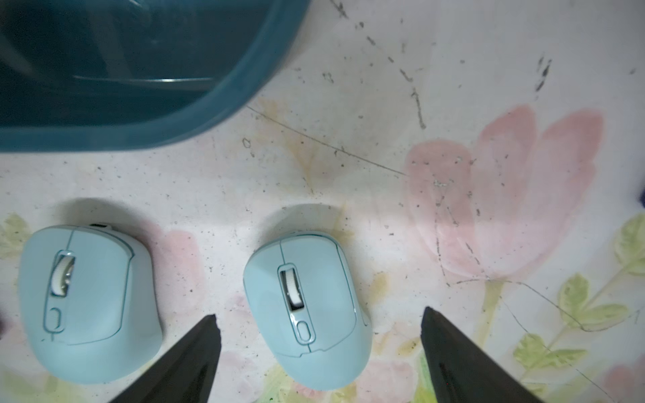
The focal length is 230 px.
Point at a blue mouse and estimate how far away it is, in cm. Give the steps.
Position in the image: (314, 325)
Edges: (260, 332), (356, 295)
Apparent span = √((356 - 260)² + (332 - 295)²) = 103 px
Actual span ≈ 5.6 cm
Distance from the camera = focal length × actual span / apparent span = 230 × 5.6 / 103 = 12.5 cm
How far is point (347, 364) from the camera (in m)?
0.126
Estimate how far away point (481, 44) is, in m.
0.103
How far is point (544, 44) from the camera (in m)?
0.103
